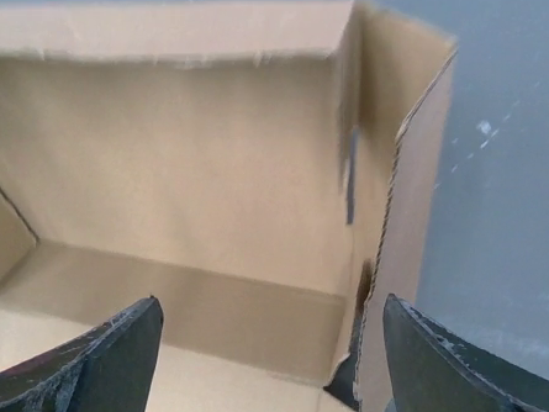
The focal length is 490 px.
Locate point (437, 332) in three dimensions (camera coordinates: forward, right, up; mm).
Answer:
(110, 38, -30)

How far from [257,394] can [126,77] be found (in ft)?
0.667

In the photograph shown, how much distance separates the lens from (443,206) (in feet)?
1.016

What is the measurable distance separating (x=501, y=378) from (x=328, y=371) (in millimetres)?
224

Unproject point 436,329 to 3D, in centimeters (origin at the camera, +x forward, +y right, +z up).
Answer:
(11.3, 3.9, -3.0)

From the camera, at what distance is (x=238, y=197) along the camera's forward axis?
28.5 centimetres

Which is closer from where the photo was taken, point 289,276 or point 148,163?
point 148,163

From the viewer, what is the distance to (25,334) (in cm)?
33.4

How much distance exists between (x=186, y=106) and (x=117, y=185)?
8.7cm

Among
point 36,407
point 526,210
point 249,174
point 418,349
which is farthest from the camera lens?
point 526,210

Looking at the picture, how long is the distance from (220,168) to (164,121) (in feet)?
0.127

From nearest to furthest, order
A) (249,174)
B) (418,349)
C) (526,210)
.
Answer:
(418,349) < (249,174) < (526,210)

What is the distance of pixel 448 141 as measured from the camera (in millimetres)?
320

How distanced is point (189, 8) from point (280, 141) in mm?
77

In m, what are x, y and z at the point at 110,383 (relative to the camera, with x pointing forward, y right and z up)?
(0.101, -0.035, -0.038)

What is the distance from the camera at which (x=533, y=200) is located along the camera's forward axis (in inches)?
11.66

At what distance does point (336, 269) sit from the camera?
30.1 centimetres

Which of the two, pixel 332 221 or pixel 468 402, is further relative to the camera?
pixel 332 221

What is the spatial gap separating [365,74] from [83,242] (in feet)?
0.820

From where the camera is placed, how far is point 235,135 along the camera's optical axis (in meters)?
0.255

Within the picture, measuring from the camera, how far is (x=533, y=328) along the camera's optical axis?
0.908 ft

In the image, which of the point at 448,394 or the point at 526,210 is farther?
the point at 526,210

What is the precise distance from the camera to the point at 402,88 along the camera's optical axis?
20.5 centimetres
